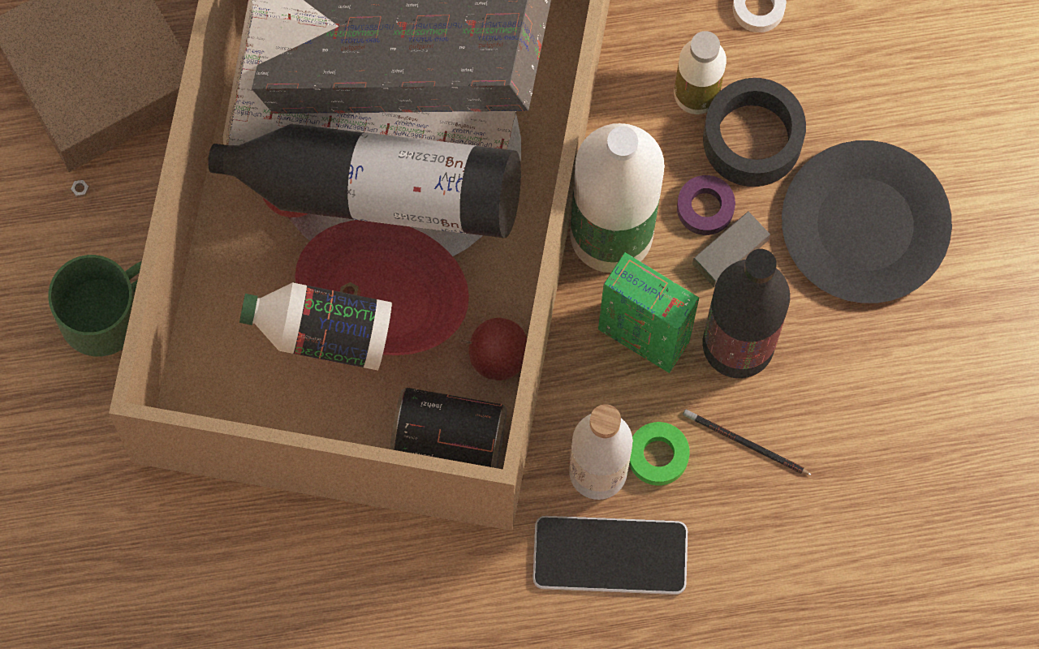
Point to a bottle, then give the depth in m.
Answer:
[379,178], 3.372 m

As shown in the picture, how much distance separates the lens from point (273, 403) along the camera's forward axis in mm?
3539

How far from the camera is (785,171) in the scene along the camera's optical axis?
3.594m

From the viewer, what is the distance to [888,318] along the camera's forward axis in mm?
3572

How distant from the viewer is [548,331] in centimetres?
353.3

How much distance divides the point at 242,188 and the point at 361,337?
303mm

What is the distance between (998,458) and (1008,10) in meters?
0.495

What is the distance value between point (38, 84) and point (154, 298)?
31.2cm

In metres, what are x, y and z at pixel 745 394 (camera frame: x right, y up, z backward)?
(0.235, -0.073, -3.549)

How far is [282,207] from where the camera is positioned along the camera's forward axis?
3422 mm

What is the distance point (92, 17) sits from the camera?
3.576 metres

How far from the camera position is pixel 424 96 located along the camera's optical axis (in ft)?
10.990

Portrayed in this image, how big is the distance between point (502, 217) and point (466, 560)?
375 millimetres

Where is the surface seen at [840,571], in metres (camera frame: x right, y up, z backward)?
(0.330, -0.254, -3.501)

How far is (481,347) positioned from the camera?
3496mm
